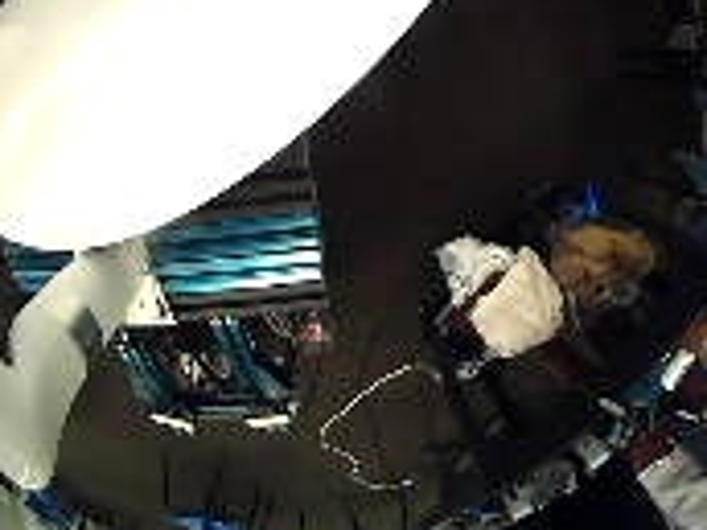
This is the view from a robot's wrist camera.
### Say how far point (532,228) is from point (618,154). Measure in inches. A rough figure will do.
27 in

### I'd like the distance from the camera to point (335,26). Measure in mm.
223 mm

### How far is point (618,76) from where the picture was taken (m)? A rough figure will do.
0.82 m

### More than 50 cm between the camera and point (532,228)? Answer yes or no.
yes

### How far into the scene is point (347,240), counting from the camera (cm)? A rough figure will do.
111 cm

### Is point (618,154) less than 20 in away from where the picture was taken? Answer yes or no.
no

